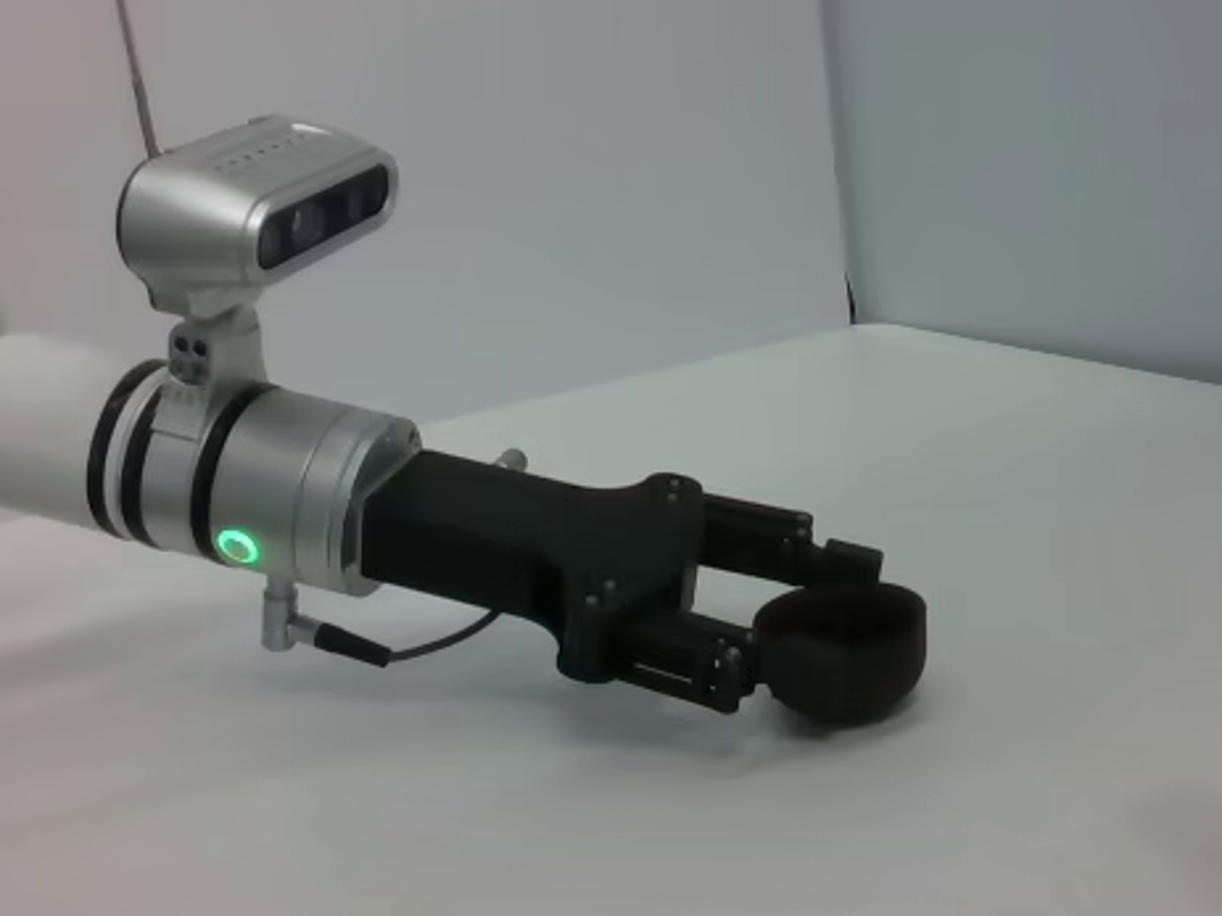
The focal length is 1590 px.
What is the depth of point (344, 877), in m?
0.412
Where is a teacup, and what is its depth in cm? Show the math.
Pixel: (843, 648)
Endpoints: (757, 659), (926, 651)
Size in the image = sqrt((926 - 757)^2 + (659 - 651)^2) = 169 px
True size: about 5.0 cm
Depth = focal length * true size / size in the image = 1590 * 5.0 / 169 = 47.0 cm
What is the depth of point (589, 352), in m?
0.954
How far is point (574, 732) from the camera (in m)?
0.481
